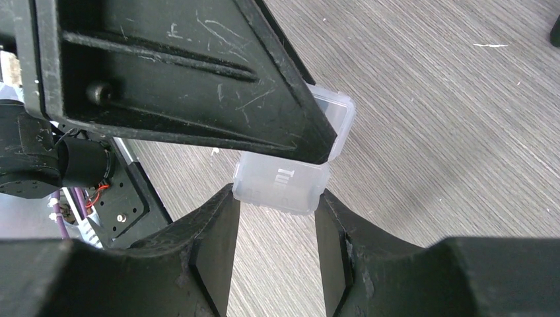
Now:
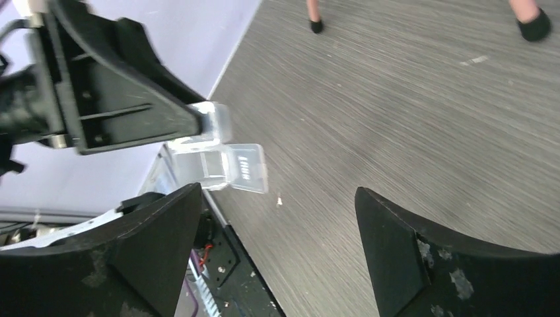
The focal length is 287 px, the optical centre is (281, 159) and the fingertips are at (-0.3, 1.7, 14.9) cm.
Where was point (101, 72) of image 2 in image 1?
out of view
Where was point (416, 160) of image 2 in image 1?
[398, 141]
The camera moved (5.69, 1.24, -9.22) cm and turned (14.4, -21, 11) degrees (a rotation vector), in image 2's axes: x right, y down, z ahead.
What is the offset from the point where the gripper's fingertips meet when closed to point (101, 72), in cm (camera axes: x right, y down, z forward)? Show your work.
Same point in image 1: out of view, so can't triangulate
Estimated depth ≈ 18.7 cm
Right of the camera ≈ -11.9 cm
Down from the camera ≈ -5.7 cm
Offset = (right, down, depth) - fingertips = (-11.9, -5.7, 18.7) - (-0.3, 1.7, 14.9) = (-11.6, -7.4, 3.8) cm
Between the fingers? no
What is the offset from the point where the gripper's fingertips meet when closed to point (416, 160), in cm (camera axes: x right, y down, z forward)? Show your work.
Same point in image 1: (398, 141)
Lens distortion: small
With the camera's turn undone = (398, 141) rotated by (-14.4, 21, -11) degrees = (551, 179)
Parallax in x = 551 - 416 = 135 px
Pixels from centre = 551 - 281 = 270 px
Depth = (focal length * move right - pixels from centre * move ahead) / parallax = (287 * 5.69 - 270 * (-9.22)) / 135 = (1633.03 - (-2489.4)) / 135 = 4122.43 / 135 = 30.5 cm
Right of the camera = (x - centre x) * depth / focal length = (416 - 281) * 30.5 / 287 = 14.3 cm
Down from the camera = (y - centre y) * depth / focal length = (160 - 159) * 30.5 / 287 = 0.1 cm
Offset = (right, down, depth) - fingertips = (14.3, 0.1, 30.5) - (-0.3, 1.7, 14.9) = (14.6, -1.6, 15.6) cm
Between the fingers? no
